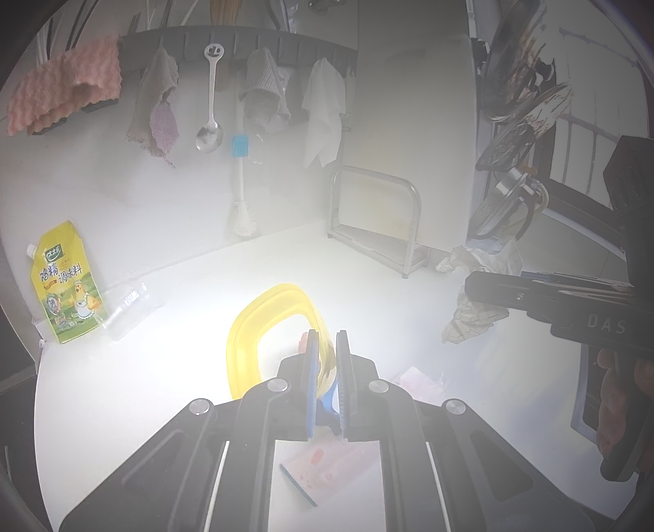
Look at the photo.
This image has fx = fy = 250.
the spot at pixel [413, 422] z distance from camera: 6.1 centimeters.
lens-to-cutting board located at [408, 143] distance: 35.9 centimeters.
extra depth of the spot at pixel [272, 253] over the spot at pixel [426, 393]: 25.5 centimeters.
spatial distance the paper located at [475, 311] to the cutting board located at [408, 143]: 32.8 centimeters.
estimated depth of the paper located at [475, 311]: 13.8 centimeters.
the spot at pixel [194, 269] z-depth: 39.7 centimeters.
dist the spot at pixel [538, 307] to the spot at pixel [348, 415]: 10.0 centimeters.
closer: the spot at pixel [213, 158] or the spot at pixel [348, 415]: The spot at pixel [348, 415].
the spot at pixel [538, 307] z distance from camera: 8.7 centimeters.
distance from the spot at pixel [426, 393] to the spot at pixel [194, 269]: 40.0 centimeters.
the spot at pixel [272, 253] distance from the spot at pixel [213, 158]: 22.0 centimeters.
